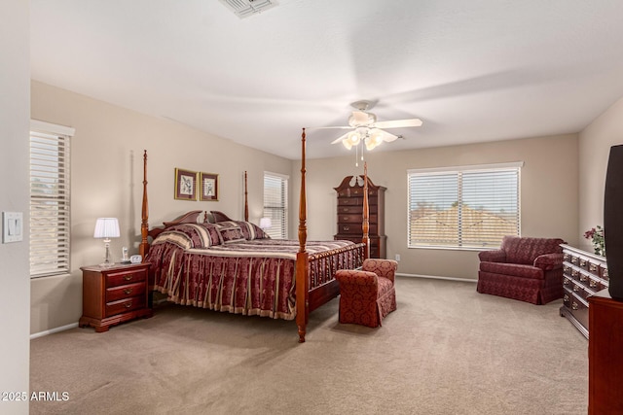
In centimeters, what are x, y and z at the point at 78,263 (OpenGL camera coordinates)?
(-263, -64, -372)

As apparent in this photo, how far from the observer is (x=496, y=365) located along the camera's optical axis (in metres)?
2.70

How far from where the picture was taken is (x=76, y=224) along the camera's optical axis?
368cm

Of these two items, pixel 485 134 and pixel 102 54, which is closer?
pixel 102 54

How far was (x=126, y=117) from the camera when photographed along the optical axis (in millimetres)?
4199

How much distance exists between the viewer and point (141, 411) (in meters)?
2.08

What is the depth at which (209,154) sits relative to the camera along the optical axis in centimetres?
548

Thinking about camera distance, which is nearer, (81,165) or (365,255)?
(81,165)

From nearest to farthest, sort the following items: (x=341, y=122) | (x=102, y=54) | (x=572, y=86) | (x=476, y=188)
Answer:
(x=102, y=54) < (x=572, y=86) < (x=341, y=122) < (x=476, y=188)

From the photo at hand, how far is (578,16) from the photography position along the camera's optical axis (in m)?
2.19

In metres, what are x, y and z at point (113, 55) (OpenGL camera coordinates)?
(-1.67, 1.28, -2.79)

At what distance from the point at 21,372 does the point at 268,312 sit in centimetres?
231

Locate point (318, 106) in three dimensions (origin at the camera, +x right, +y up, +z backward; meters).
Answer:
(0.09, 1.23, -4.00)

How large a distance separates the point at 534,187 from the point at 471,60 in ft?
12.8

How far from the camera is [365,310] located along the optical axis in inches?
142

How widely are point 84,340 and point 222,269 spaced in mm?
1456

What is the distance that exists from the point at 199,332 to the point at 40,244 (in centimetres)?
187

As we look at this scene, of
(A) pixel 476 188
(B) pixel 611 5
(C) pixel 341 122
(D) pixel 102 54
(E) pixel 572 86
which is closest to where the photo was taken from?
(B) pixel 611 5

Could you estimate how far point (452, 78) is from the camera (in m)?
3.19

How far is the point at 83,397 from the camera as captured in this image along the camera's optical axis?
2.25 metres

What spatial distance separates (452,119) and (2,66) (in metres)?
4.59

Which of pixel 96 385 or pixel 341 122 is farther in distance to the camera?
pixel 341 122

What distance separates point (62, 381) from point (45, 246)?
1.62m
